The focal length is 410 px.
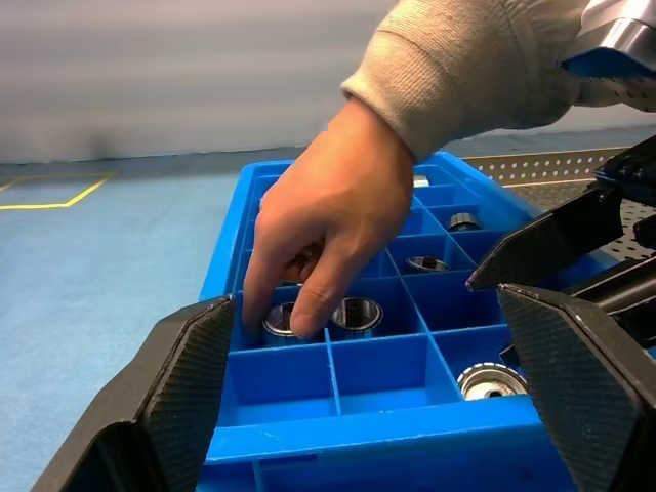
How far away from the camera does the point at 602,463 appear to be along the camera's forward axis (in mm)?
67

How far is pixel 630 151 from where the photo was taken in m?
0.18

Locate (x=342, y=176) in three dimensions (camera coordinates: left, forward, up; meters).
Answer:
(-0.007, 0.196, 0.036)

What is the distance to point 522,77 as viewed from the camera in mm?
188

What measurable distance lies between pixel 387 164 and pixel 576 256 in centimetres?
10.4

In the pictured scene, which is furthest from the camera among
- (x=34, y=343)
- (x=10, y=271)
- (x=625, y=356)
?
(x=10, y=271)

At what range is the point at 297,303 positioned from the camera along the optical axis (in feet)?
0.70

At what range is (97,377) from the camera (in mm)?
252

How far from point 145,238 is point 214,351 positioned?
39.1 cm

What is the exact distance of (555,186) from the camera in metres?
0.53

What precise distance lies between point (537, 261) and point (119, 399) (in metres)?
0.19

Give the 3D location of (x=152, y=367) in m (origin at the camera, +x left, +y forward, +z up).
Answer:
(0.030, 0.069, -0.020)

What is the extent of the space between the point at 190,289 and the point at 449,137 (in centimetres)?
24.5

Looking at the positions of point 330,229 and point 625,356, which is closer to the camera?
point 625,356

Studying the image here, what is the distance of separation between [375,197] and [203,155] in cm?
61.8

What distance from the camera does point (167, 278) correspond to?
361 mm

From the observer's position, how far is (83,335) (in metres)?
0.29

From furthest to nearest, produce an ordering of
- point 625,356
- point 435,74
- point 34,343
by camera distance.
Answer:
point 34,343
point 435,74
point 625,356

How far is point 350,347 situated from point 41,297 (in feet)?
0.92

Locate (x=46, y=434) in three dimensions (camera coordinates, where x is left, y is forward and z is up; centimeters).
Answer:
(15.3, 21.5, -9.9)

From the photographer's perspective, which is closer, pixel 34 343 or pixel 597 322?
pixel 597 322

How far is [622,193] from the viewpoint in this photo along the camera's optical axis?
18.3cm

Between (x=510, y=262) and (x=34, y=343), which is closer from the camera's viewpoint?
(x=510, y=262)
